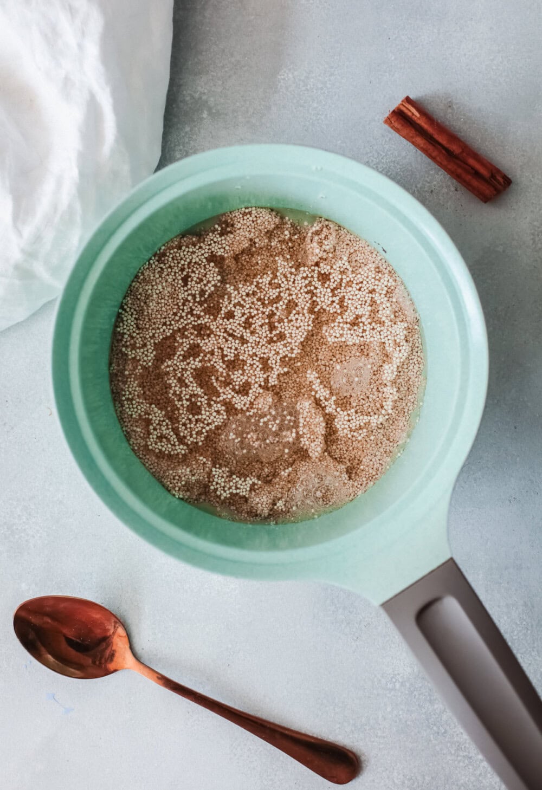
How far away from the viewer does the copper spoon at (110, 653) sit? Use centimetres. Just the number. -> 35.4
The spoon handle at (272, 732) — depth? Use centimetres. Just the number. -> 35.1
please estimate depth for the cinnamon stick at (447, 150)
Use centimetres. Just the number. -> 33.2
I need the actual distance from pixel (198, 587) to the cinnamon stick at (447, 150), not the on-screen one. Use centimetres. Just the number. -> 23.3
Give the depth of pixel (380, 103) relative to the camera. Use centimetres. Just the number. -> 34.1
